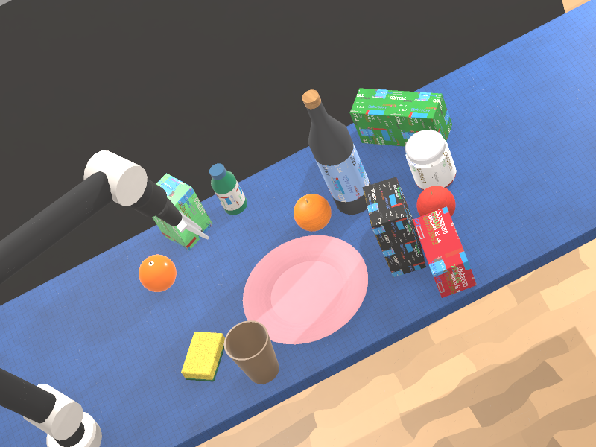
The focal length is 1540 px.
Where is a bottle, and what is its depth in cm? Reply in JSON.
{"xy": [336, 157], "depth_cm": 278.6}
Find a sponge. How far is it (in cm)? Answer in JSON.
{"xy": [203, 356], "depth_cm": 278.8}
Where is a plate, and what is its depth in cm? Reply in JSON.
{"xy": [306, 289], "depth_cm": 283.8}
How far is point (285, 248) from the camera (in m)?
2.898
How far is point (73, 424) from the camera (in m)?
2.696
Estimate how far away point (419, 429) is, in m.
3.435
